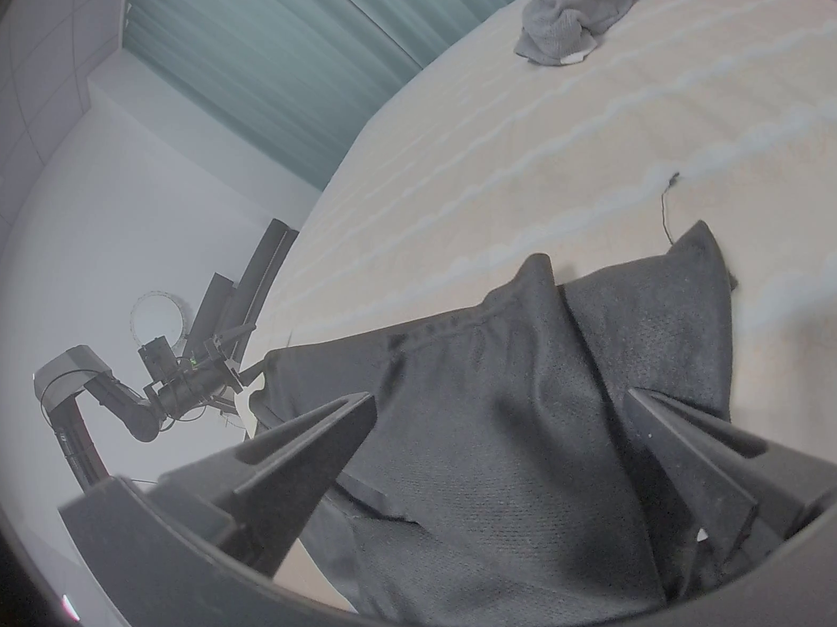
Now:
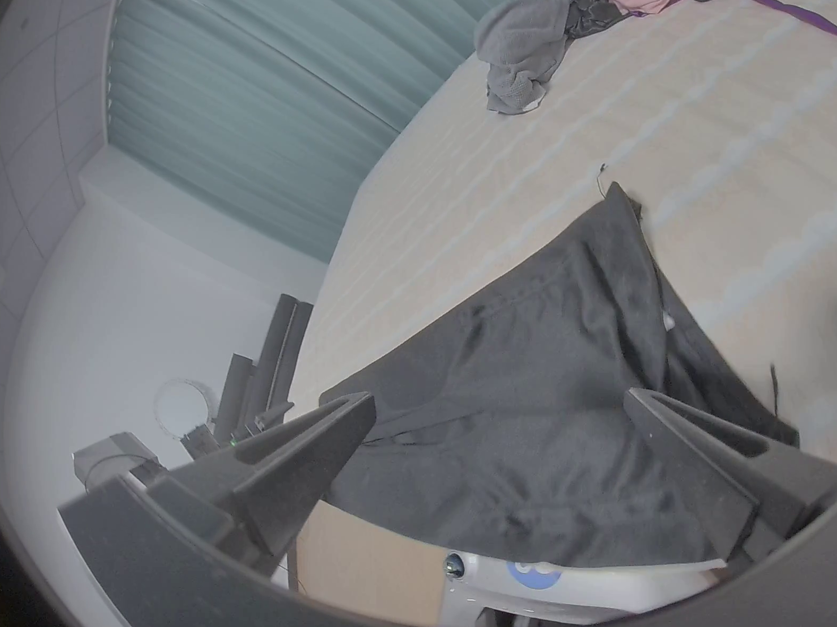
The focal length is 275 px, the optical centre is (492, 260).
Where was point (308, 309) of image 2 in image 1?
[292, 240]
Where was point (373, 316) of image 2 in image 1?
[329, 283]
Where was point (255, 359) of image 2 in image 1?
[236, 282]
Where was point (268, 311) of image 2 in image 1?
[257, 234]
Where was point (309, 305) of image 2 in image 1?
[295, 236]
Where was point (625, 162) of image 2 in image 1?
[716, 181]
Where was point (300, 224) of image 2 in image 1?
[304, 150]
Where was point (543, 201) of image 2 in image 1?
[559, 204]
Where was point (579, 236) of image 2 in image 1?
[606, 299]
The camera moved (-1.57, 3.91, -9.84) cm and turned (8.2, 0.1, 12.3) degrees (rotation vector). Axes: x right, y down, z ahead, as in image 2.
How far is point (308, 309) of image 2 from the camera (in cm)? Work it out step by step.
In image 1: (292, 240)
Lens distortion: too large to triangulate
Estimated depth ≈ 214.9 cm
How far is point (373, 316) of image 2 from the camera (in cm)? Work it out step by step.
In image 1: (329, 283)
Lens distortion: too large to triangulate
Estimated depth ≈ 45.9 cm
